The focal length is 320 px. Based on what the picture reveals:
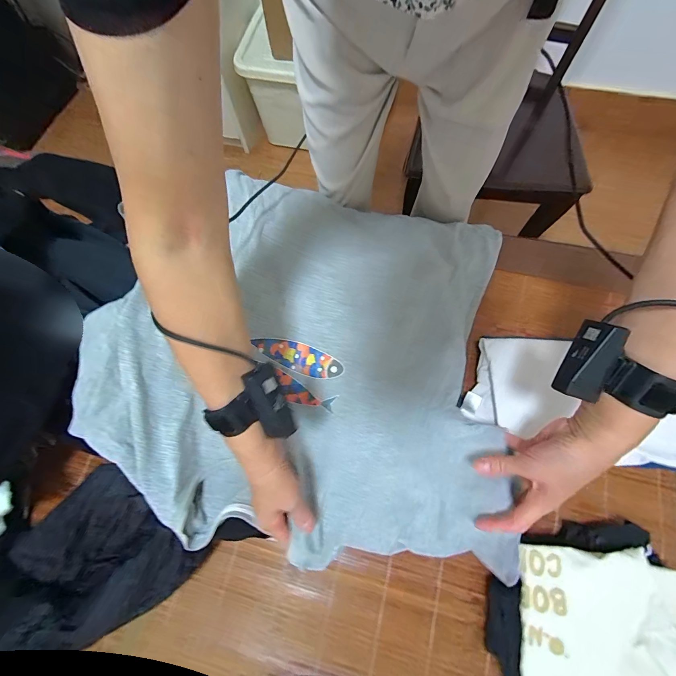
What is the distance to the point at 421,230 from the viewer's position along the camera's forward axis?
58.7 cm

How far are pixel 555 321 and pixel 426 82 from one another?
45.1 cm

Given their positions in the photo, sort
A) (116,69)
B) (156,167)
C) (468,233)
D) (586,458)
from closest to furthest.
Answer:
1. (116,69)
2. (156,167)
3. (586,458)
4. (468,233)

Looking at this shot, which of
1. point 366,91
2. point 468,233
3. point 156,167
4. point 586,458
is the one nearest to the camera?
point 156,167

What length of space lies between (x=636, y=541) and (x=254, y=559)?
0.508m

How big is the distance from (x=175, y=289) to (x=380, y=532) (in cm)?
39.9

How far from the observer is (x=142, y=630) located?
433 millimetres

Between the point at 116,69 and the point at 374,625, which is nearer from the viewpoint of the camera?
the point at 116,69

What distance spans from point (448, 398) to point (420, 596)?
27.5 cm

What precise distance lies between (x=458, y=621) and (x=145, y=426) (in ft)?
1.569

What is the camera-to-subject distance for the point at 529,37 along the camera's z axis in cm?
40.3

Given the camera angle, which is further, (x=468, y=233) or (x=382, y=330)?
(x=468, y=233)

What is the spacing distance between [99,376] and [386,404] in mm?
372

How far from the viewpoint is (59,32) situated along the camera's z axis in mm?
1443

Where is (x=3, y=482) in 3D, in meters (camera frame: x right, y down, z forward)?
(-0.434, 0.187, 0.409)

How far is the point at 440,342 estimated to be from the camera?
1.522 feet

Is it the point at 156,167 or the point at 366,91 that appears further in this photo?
the point at 366,91

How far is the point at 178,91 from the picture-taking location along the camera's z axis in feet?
0.593

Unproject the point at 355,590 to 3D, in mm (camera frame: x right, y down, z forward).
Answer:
(25, 348, 436)

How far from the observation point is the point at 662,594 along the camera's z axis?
365mm

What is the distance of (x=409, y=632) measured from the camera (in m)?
0.423

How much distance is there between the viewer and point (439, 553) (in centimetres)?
43.1

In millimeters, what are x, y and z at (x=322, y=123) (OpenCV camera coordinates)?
(-26, -345, 508)
